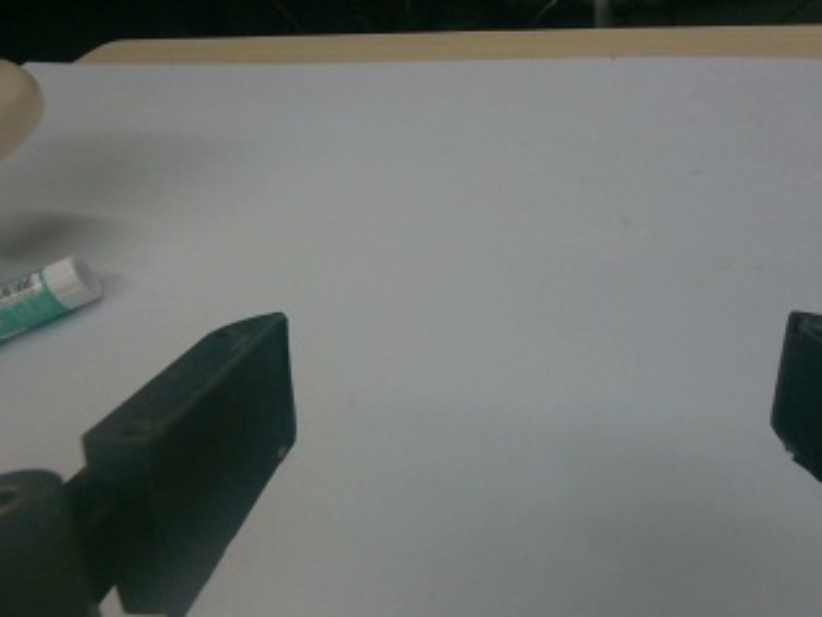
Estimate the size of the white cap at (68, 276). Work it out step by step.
Actual size ~ 2.3 cm
Edges: (61, 261), (82, 303)
Apparent size = sqrt((82 - 61)**2 + (303 - 261)**2) = 47 px
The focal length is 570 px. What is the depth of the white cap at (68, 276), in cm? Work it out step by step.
Distance from the camera = focal length * actual size / apparent size = 570 * 2.3 / 47 = 27.9 cm
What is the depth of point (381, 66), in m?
0.438
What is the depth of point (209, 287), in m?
0.295
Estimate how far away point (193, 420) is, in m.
0.066
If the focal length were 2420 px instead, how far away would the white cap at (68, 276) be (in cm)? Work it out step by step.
Distance from the camera = focal length * actual size / apparent size = 2420 * 2.3 / 47 = 118.4 cm
